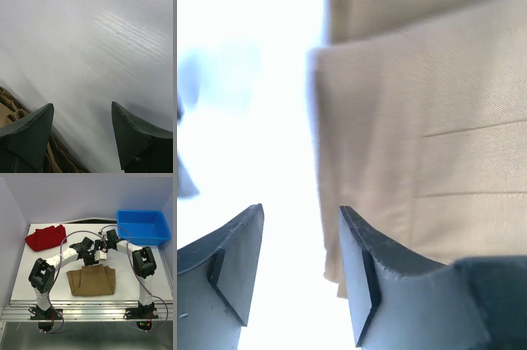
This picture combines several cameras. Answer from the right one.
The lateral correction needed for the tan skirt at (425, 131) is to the right.
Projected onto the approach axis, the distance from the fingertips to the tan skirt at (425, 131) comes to seven centimetres.
